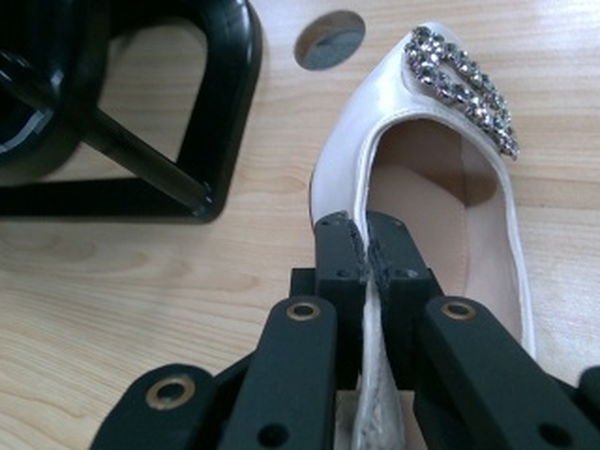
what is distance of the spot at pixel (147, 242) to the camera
Roughly 26.4 cm.

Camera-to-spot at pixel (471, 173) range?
Roughly 17.0 cm.

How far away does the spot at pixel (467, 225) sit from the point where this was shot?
Roughly 17.4 cm.

